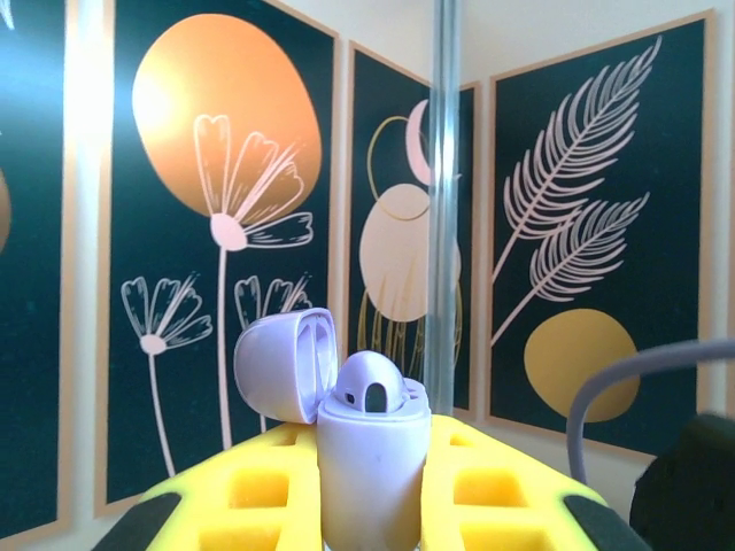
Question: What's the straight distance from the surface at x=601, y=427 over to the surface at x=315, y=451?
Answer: 0.750 meters

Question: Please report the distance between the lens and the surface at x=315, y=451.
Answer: 0.076 meters

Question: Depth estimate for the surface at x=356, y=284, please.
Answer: 0.739 meters

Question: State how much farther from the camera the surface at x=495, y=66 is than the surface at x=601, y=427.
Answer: 0.126 meters

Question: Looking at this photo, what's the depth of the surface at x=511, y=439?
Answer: 0.789 meters

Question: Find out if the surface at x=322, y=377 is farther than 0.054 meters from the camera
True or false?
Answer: True

